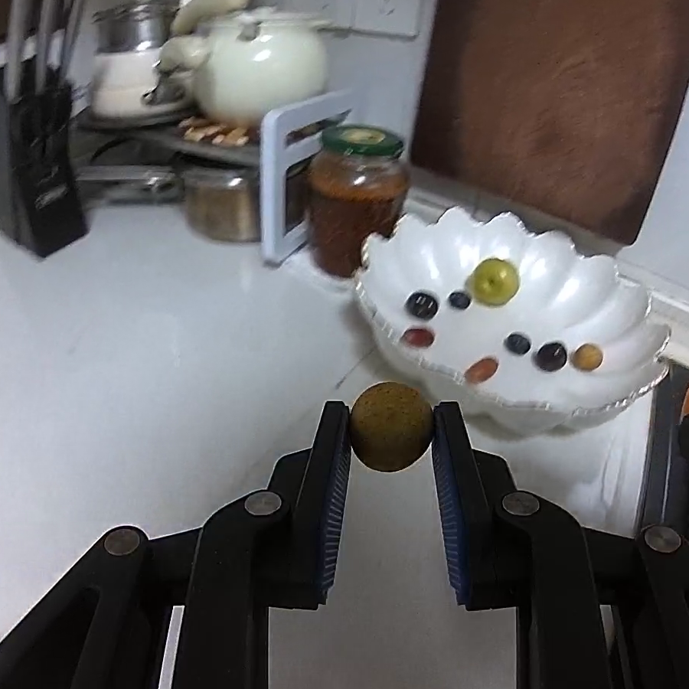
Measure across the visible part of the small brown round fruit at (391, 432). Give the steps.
Real size ≈ 2.3 cm
Opposite edges: (391, 382), (391, 471)
Apparent size = 471 - 382 = 89 px
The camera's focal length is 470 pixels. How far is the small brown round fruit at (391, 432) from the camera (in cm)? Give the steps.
Depth = focal length × real size / apparent size = 470 × 2.3 / 89 = 12.1 cm
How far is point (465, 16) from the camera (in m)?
0.416
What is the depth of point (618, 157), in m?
0.405
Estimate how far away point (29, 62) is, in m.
0.327
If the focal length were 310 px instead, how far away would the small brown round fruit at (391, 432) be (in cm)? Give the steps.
Depth = focal length × real size / apparent size = 310 × 2.3 / 89 = 8.0 cm
